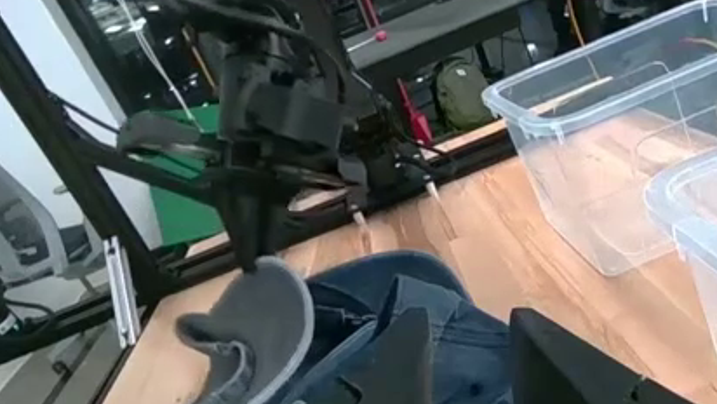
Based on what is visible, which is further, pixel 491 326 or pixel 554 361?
pixel 491 326

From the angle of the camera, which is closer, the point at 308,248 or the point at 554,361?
the point at 554,361

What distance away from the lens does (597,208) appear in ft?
1.393

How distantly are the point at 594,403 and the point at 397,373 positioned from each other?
0.026m

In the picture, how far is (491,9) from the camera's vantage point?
1.212 m

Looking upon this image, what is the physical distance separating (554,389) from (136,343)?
28.88 inches

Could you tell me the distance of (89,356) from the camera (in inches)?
121.93

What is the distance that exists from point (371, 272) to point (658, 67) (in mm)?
330

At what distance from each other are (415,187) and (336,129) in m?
0.387

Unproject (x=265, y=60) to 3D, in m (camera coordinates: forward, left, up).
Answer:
(0.409, 0.063, 0.098)

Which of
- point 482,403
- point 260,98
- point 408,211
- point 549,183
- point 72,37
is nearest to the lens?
point 482,403

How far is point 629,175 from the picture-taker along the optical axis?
0.410 metres

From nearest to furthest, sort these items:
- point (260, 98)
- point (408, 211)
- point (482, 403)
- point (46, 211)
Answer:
1. point (482, 403)
2. point (260, 98)
3. point (408, 211)
4. point (46, 211)

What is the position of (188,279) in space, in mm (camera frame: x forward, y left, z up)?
(832, 239, -112)

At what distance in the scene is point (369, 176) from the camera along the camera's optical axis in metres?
0.802

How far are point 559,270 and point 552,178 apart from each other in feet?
0.286

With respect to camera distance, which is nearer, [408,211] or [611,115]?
[611,115]

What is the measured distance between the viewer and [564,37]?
2.719 m

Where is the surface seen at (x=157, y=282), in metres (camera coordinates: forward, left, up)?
(0.823, 0.279, -0.115)

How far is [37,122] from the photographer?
715mm

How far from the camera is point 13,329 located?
2.798 feet

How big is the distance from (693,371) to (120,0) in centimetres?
401.4

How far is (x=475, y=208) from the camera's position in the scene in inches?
26.88
